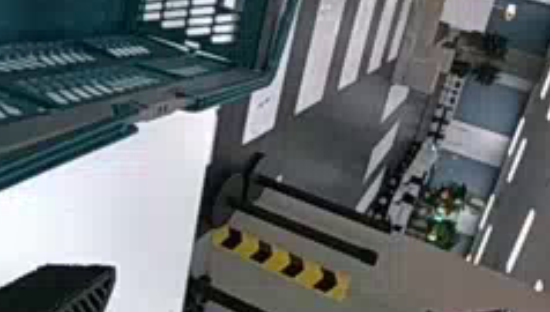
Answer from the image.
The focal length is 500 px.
### what is distance of pixel 417,33 to the camera
(in meters) Leave out the unit.
6.6

### Given 7.5 metres, is pixel 287,95 nearer the camera than that? (yes/no)
Yes

### Is the distance from the camera to pixel 172,287 greater than the distance to pixel 338,220? (yes/no)
No

### How far is pixel 373,225 from where the picture was taken (meters)? Leave out the unit.
2.9

### Which is the more faraway one, pixel 544,139 or pixel 338,206?
pixel 544,139

### Can you measure pixel 373,225 to pixel 417,33 (meters)? Leave out the unit.
4.4

